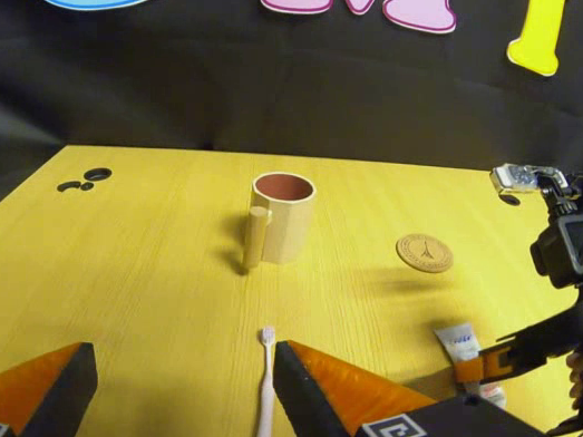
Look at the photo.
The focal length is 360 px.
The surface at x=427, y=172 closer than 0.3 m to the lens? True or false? False.
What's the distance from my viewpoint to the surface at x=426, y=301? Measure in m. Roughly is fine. I'd estimate 0.41 m.
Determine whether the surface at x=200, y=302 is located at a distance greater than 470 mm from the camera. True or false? False.
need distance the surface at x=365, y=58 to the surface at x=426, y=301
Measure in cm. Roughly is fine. Roughly 44 cm.
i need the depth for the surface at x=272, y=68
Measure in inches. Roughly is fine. I'd say 22 in.
